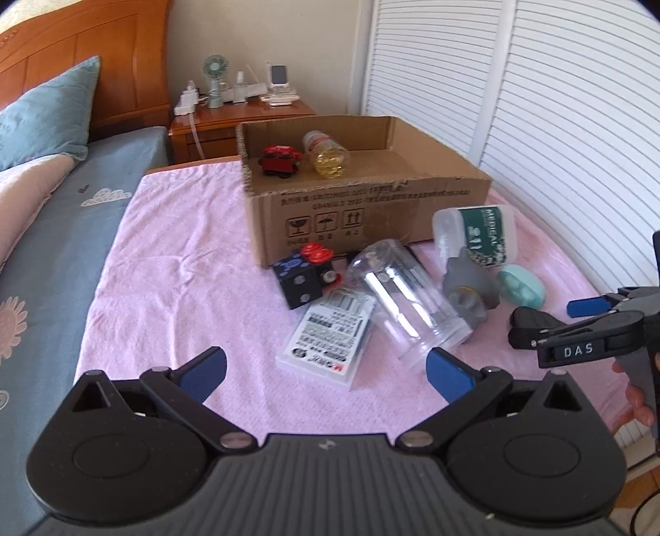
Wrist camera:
the spot at pixel (166, 299) depth estimate (centimetres)	24.4
the spot at pixel (113, 319) depth estimate (centimetres)	22.4
the spot at pixel (424, 310) depth estimate (centimetres)	18.8
the spot at pixel (563, 229) depth estimate (centimetres)	48.9
the spot at pixel (533, 377) depth estimate (centimetres)	20.5
the spot at pixel (198, 206) depth estimate (centimetres)	35.3
camera-to-spot at pixel (428, 77) distance (centimetres)	81.1
3D distance between the spot at pixel (563, 229) and the spot at pixel (198, 206) (centimetres)	65.9
